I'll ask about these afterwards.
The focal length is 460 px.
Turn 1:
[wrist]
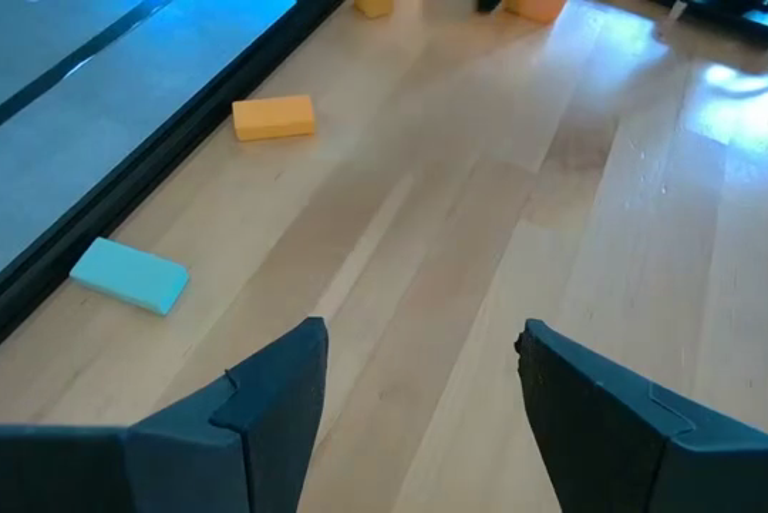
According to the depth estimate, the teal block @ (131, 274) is 11.0 in from the camera.
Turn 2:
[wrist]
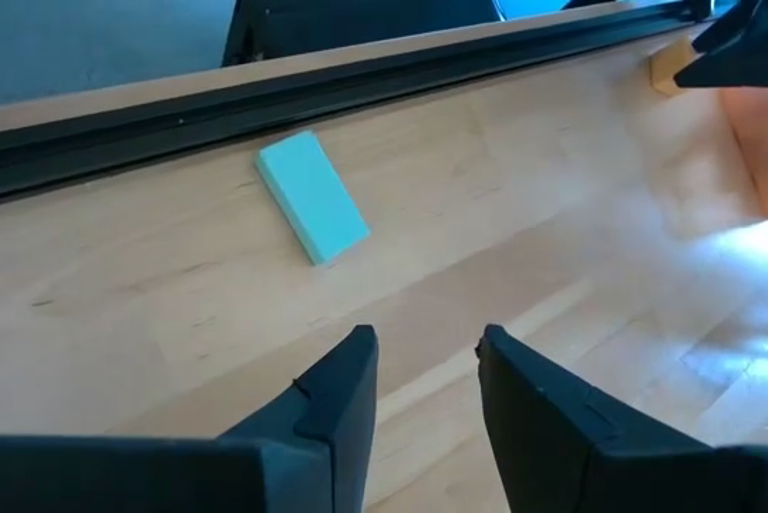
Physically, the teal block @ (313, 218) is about 2.4 in in length.
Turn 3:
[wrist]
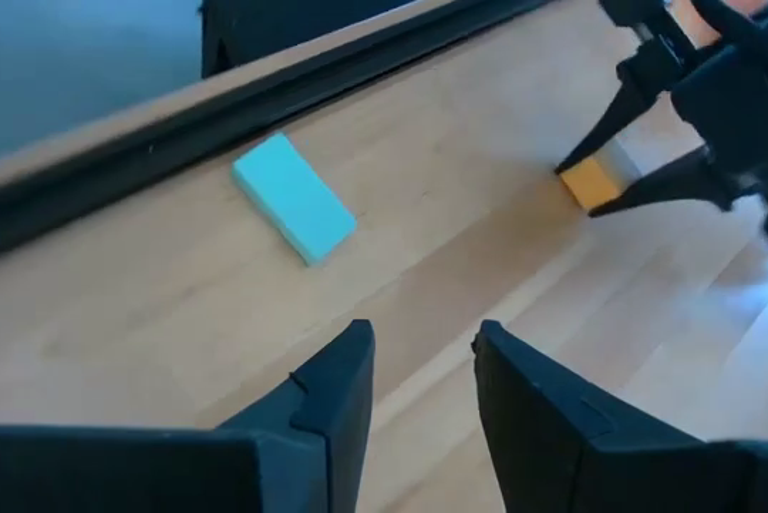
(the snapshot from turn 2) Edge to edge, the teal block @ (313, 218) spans 1.3 in.
